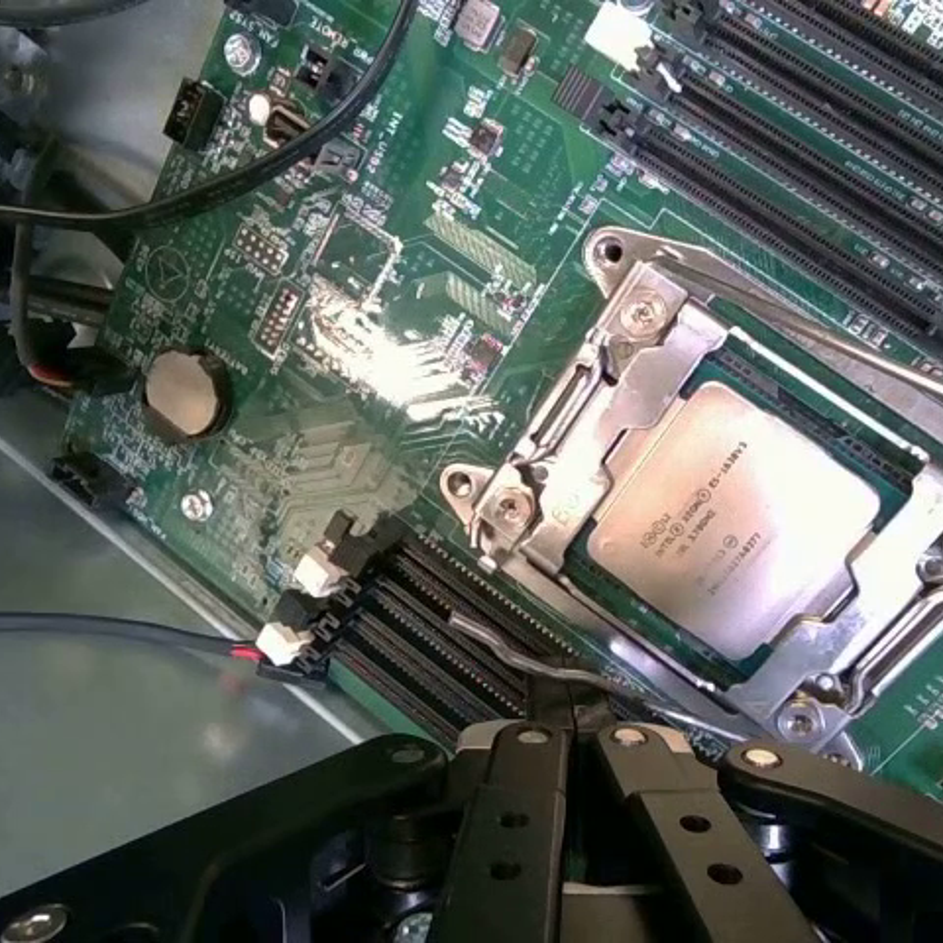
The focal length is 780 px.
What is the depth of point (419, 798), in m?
0.10
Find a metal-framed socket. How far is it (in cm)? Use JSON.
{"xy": [553, 425], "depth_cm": 15.0}
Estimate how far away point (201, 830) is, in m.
0.09
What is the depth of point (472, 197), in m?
0.15
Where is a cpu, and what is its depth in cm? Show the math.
Location: (729, 519)
Opposite edges: (665, 616), (802, 434)
Span in the image = sqrt((802 - 665)**2 + (616 - 434)**2) = 228 px
Real span ~ 4.2 cm
Depth = focal length * real span / span in the image = 780 * 4.2 / 228 = 14.4 cm
